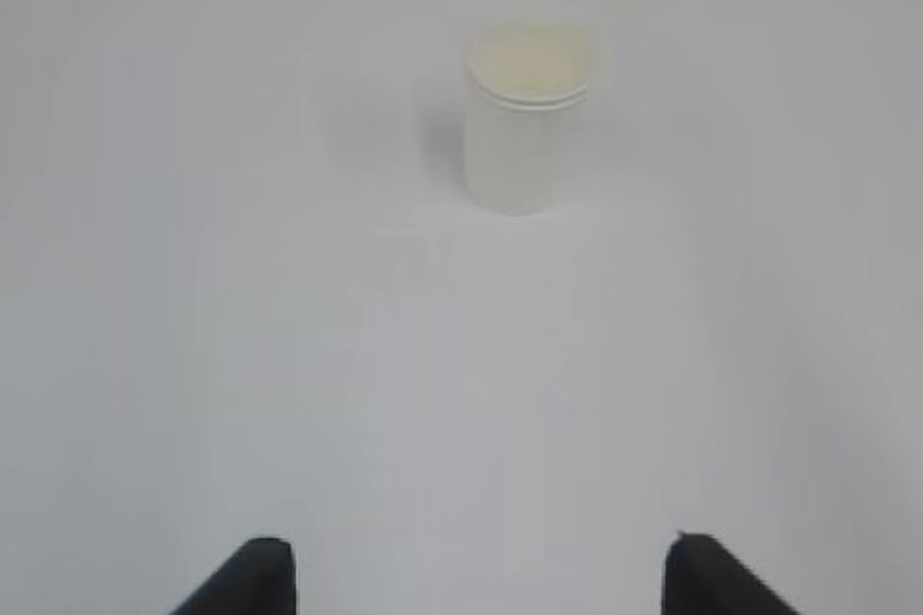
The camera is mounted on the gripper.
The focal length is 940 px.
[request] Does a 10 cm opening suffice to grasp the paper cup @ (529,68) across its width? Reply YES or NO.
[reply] YES
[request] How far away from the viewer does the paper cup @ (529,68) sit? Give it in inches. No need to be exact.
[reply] 19 in
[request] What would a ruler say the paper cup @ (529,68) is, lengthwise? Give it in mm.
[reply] 97 mm
